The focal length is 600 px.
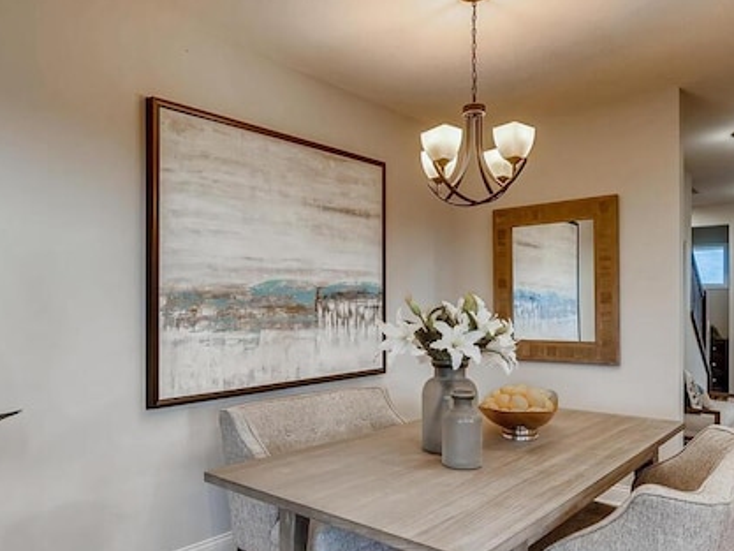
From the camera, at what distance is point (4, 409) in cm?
211

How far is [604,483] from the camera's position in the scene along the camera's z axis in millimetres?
1889

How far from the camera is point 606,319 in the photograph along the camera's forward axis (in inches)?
154

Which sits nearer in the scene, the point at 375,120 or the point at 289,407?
the point at 289,407

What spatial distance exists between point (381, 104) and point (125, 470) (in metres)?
2.70

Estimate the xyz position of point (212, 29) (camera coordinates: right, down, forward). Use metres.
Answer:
(-0.75, -1.18, 2.88)

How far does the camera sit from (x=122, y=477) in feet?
8.12

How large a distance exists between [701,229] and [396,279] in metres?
6.10

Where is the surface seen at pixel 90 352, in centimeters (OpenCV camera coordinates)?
(-114, 32, 238)

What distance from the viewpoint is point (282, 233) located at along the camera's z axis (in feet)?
10.4

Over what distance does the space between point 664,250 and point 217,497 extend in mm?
2938

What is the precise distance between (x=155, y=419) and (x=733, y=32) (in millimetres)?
3236

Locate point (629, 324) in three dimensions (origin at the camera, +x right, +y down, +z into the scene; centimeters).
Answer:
(163, 32, 384)

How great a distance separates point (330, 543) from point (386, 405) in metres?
1.01

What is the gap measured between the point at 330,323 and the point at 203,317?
34.9 inches

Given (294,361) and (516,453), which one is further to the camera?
(294,361)

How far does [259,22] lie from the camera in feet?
9.14

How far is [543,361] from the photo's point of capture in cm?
418

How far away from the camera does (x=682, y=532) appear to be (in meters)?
1.36

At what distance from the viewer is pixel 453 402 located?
6.40 feet

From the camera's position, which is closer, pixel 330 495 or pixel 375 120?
pixel 330 495

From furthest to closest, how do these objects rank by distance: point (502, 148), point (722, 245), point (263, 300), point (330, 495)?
1. point (722, 245)
2. point (263, 300)
3. point (502, 148)
4. point (330, 495)

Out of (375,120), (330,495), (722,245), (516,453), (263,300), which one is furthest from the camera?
(722,245)
